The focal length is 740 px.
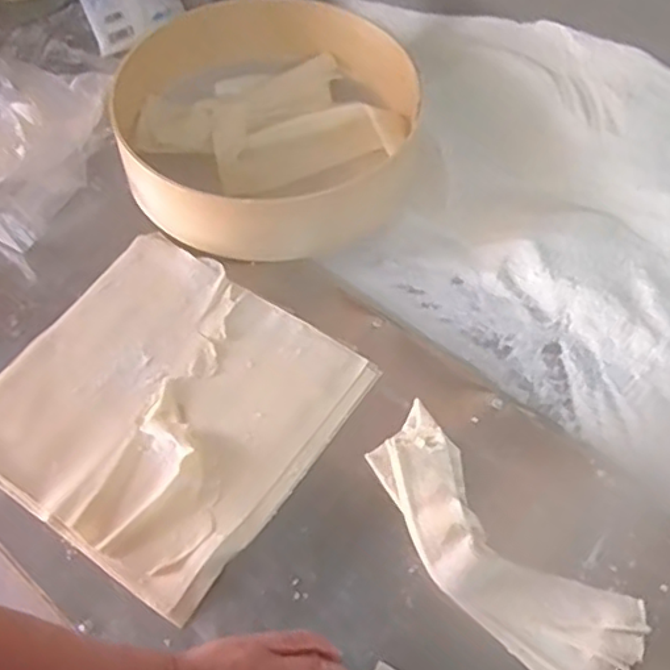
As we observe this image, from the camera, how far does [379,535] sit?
535mm

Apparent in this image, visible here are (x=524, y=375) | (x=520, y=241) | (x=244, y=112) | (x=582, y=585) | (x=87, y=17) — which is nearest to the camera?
(x=582, y=585)

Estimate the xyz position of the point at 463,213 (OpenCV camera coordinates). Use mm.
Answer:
(125, -118, 729)

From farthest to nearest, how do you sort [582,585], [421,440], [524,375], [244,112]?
[244,112] > [524,375] > [421,440] > [582,585]

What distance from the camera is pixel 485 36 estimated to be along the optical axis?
82.3 cm

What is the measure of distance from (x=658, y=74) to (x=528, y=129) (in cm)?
13.3

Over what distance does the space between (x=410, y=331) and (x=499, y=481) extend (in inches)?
6.18

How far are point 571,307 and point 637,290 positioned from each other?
6.1cm

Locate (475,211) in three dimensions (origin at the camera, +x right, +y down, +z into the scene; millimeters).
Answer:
(137, -120, 730)

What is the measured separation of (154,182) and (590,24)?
46.9 centimetres

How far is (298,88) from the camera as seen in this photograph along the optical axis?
2.634 ft

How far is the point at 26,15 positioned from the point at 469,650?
0.878 metres

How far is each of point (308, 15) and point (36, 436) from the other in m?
0.526

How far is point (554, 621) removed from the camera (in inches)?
19.42

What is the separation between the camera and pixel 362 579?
0.520m

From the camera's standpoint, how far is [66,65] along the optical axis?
0.896 metres

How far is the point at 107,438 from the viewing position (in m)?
0.573

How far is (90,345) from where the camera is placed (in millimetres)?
623

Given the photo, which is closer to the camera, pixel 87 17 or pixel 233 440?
pixel 233 440

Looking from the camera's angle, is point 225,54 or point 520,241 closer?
point 520,241

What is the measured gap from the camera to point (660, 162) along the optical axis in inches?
28.40

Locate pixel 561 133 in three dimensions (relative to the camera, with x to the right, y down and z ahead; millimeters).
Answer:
(224, -199, 747)

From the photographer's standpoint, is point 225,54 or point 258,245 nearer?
point 258,245
